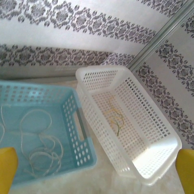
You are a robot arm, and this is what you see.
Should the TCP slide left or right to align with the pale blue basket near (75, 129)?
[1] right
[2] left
2
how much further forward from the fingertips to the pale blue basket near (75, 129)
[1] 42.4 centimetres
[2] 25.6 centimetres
2
